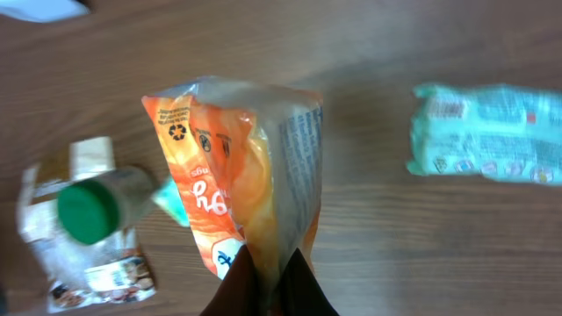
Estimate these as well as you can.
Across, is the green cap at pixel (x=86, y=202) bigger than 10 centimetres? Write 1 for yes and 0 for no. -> 0
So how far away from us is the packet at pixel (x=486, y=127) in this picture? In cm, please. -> 22.2 centimetres
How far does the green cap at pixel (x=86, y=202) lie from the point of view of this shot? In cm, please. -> 27.7 centimetres
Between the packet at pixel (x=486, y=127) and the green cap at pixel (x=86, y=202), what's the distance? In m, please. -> 0.363 metres
